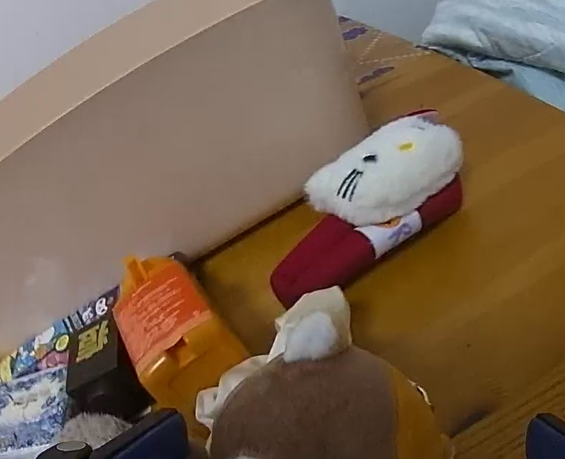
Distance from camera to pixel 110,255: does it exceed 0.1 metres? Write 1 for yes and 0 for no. 1
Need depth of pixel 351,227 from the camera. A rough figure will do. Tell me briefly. About 0.24 metres from the camera.
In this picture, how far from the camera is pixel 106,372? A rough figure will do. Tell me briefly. It's roughly 0.22 metres from the lens.
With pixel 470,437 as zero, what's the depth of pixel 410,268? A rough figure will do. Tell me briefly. The gap is 0.07 metres.
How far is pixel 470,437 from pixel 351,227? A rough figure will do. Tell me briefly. I'd say 0.11 metres.
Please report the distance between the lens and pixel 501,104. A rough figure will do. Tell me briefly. 0.30 metres, roughly.
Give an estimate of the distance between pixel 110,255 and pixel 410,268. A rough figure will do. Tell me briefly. About 0.15 metres apart.
